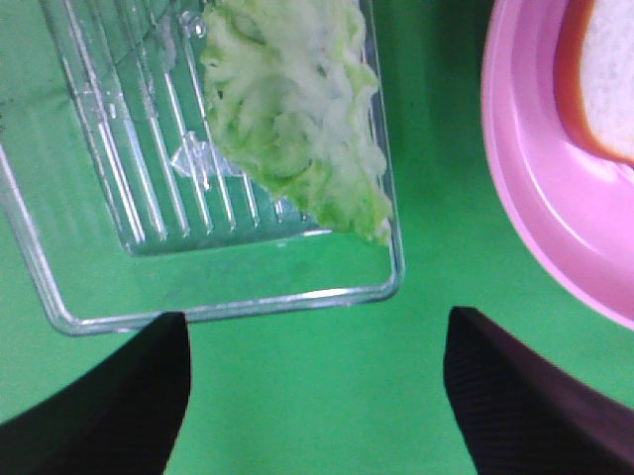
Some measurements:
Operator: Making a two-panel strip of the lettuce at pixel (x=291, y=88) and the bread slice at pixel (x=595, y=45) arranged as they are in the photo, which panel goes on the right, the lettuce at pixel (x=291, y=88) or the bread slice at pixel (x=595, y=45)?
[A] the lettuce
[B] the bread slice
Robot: B
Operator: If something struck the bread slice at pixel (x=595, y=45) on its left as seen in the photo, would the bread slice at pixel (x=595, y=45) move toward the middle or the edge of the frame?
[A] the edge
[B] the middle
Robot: A
